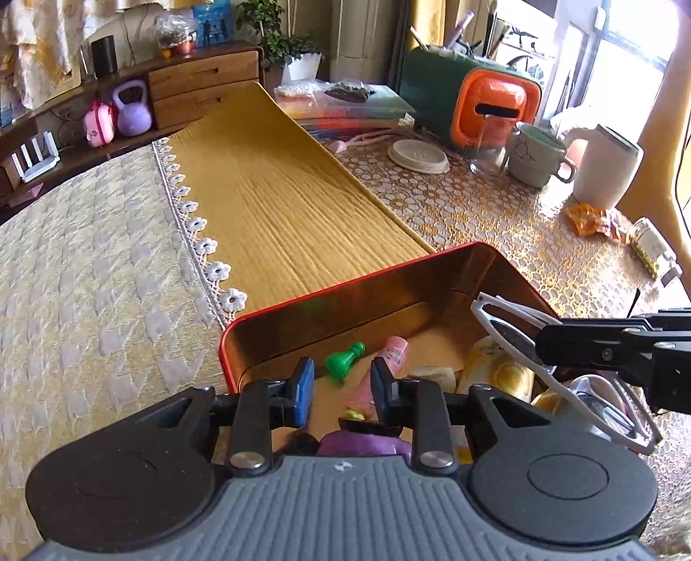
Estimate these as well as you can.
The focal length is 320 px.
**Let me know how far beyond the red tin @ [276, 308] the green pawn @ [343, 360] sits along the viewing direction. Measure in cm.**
about 4.2 cm

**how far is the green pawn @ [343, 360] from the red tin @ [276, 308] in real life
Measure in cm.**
about 6.3 cm

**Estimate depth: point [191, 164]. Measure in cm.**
about 35.8 cm

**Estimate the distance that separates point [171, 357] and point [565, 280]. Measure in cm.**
about 36.4 cm

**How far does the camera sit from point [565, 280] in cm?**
about 28.0 cm

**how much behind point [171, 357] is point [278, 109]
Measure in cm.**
about 18.0 cm

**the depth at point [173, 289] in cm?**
about 23.4 cm

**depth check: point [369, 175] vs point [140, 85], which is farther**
point [140, 85]

